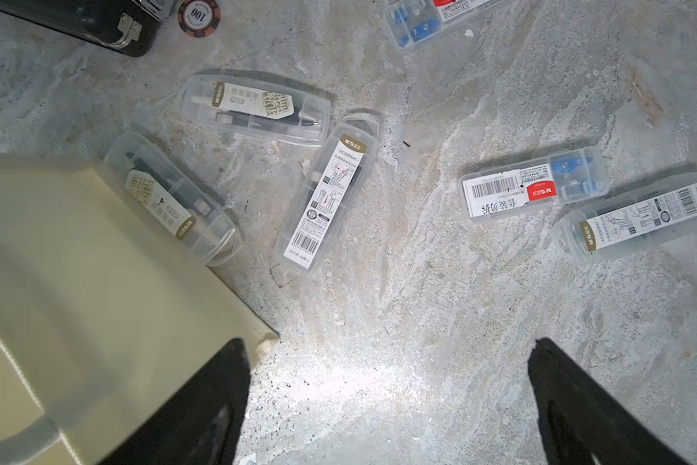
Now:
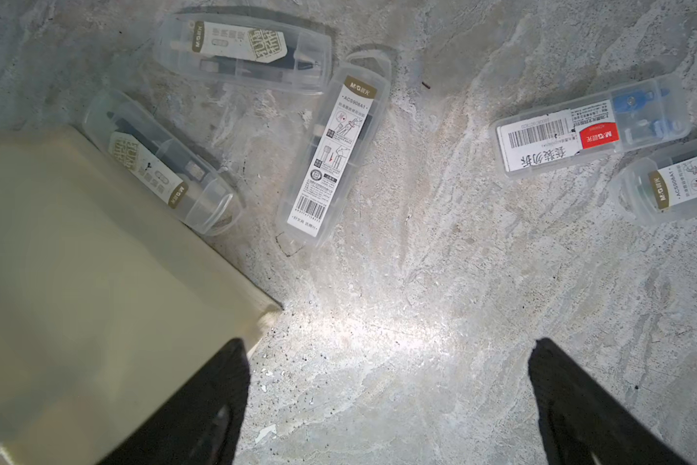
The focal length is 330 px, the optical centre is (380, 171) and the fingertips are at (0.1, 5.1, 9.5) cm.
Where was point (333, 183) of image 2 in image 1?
[326, 222]
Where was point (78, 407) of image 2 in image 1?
[115, 408]
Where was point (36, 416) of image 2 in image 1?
[85, 411]
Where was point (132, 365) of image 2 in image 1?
[152, 375]
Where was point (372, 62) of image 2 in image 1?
[363, 123]
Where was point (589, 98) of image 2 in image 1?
[533, 161]
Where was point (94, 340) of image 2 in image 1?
[127, 351]
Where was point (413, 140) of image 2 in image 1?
[394, 188]
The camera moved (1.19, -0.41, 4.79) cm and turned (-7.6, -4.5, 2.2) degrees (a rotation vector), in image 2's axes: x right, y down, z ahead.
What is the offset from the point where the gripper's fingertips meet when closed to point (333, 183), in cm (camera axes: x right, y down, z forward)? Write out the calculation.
Match in image 1: (326, 222)
Lens distortion: small
Corrected for the turn = (326, 222) rotated by (7.6, 4.5, -2.2) degrees = (354, 179)
Parallax in x = 354 - 333 = 21 px
Pixels from centre = 354 - 380 = -26 px
Depth = (focal length * move right - pixels from centre * move ahead) / parallax = (330 * 1.19 - (-26) * 4.79) / 21 = (392.7 - (-124.54)) / 21 = 517.24 / 21 = 24.6 cm
Right of the camera = (x - centre x) * depth / focal length = (333 - 380) * 24.6 / 330 = -3.5 cm
Down from the camera = (y - centre y) * depth / focal length = (183 - 171) * 24.6 / 330 = 0.9 cm
From the fingertips = (right, down, depth) - fingertips = (-3.5, 0.9, 24.6) - (0.1, 5.1, 9.5) = (-3.6, -4.2, 15.1) cm
Between the fingers? no
